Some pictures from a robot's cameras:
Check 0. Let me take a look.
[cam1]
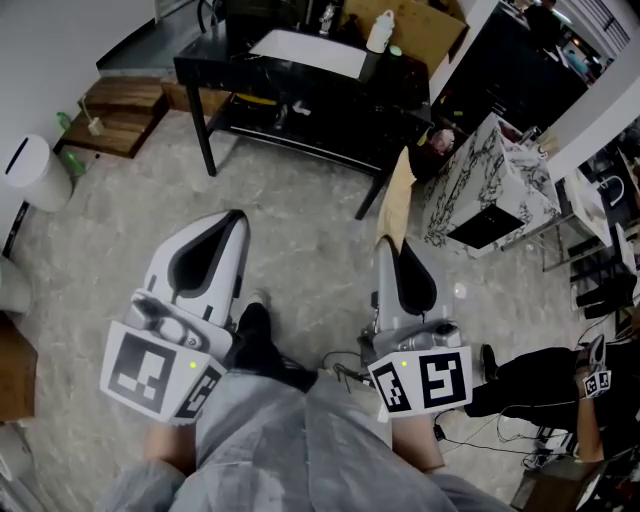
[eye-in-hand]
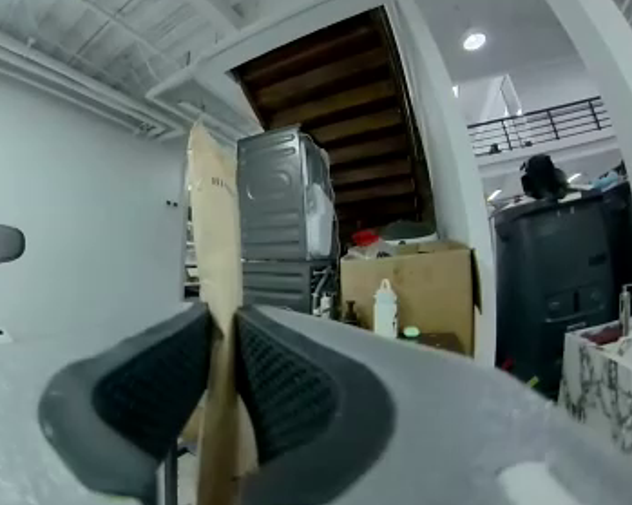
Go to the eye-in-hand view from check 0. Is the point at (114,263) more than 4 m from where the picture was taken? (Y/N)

N

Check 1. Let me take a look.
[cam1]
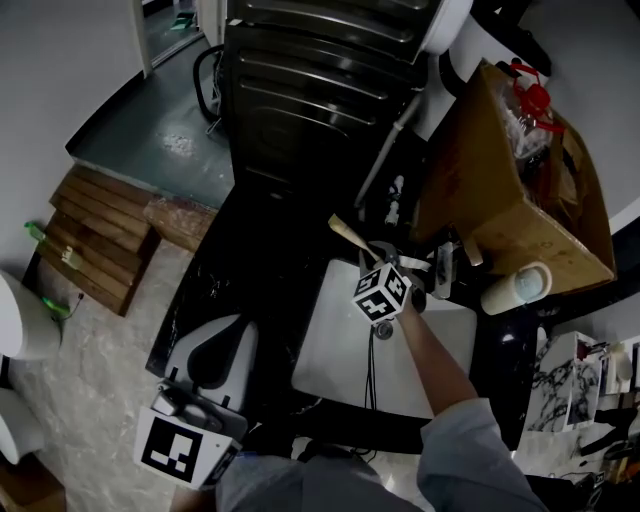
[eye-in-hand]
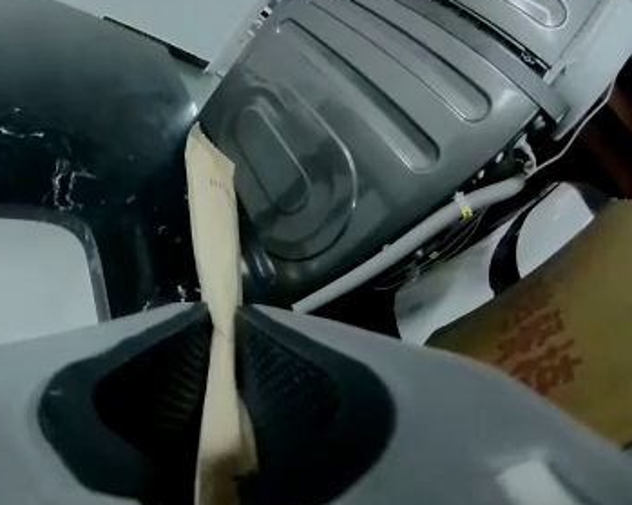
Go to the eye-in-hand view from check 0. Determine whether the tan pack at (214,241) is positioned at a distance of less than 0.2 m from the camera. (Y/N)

Y

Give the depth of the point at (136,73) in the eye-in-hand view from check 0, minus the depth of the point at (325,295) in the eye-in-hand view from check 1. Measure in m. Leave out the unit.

1.34

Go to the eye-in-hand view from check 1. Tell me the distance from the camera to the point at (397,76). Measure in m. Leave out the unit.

0.37

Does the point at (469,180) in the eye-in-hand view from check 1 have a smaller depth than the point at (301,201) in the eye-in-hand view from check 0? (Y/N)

Y

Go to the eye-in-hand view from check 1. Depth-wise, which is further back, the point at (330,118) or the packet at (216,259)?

point at (330,118)

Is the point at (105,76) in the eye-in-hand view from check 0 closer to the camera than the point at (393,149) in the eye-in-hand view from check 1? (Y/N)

N

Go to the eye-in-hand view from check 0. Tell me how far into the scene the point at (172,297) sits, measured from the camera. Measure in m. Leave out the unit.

3.01

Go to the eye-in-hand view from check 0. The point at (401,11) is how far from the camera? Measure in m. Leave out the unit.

1.43

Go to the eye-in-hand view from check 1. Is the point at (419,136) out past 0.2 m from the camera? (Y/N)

Y

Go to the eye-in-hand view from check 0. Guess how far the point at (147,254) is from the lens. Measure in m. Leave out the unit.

2.64

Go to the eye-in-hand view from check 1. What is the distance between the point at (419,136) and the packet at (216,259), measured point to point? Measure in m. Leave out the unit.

0.36

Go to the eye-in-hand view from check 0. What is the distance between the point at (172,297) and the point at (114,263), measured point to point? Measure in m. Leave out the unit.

0.90

